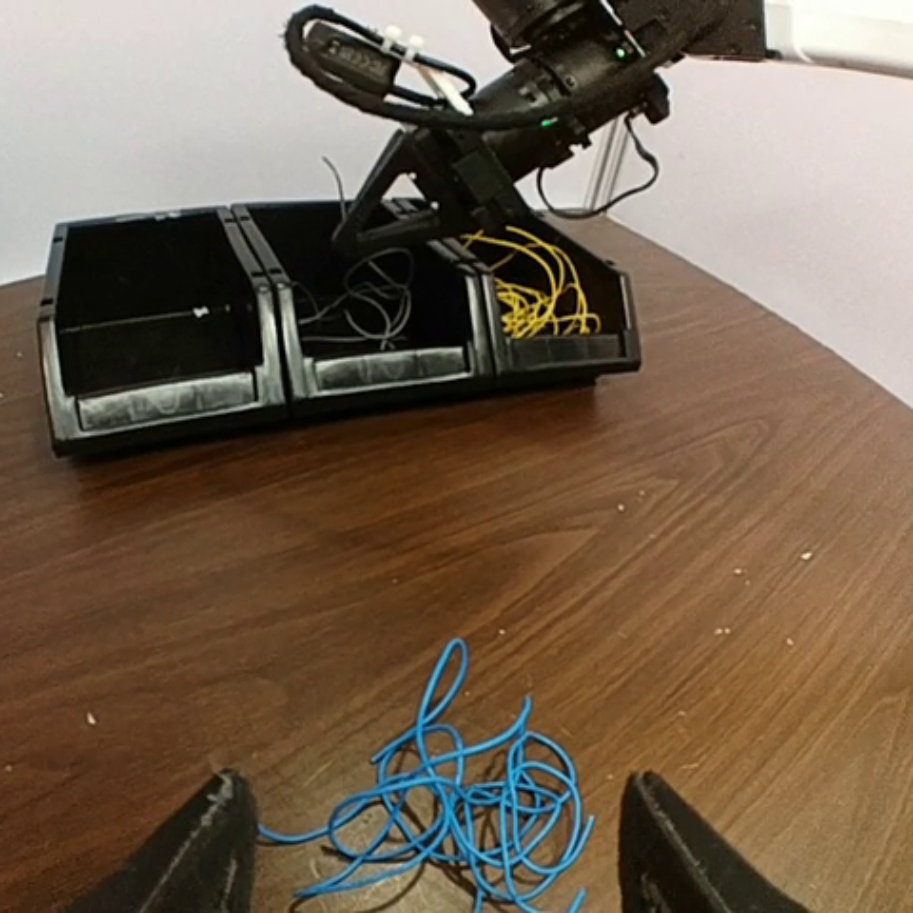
To line the gripper up with the black three-section bin at pixel [189, 322], it needs to move 17.4 centimetres left.
Relative to the gripper, the blue coil at pixel [487, 828] is on the right.
Along the gripper's pointing direction, the blue coil at pixel [487, 828] lies ahead of the fingertips by 7.1 centimetres.
In tool coordinates, the vertical delta from the gripper's pointing axis to the blue coil at pixel [487, 828] is 11.1 centimetres down.
Counting only the direction the gripper points, the black three-section bin at pixel [189, 322] is ahead of the jaw tips by 36.1 centimetres.
The up/down offset of the black three-section bin at pixel [189, 322] from the tool axis, in the gripper's frame, is 1.3 centimetres up.
